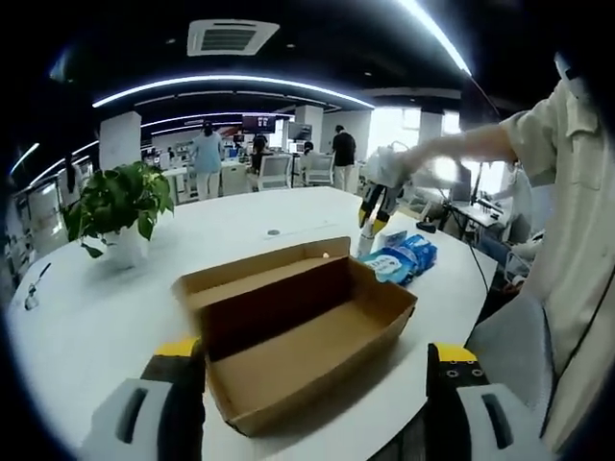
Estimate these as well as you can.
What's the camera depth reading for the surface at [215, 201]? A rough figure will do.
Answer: 936mm
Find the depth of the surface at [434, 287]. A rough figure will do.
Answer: 445mm
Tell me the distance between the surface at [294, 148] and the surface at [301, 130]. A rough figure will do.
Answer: 382mm
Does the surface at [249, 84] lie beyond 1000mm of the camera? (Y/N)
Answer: Y
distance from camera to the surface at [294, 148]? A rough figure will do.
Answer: 3463mm
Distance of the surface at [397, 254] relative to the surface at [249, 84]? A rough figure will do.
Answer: 5044mm
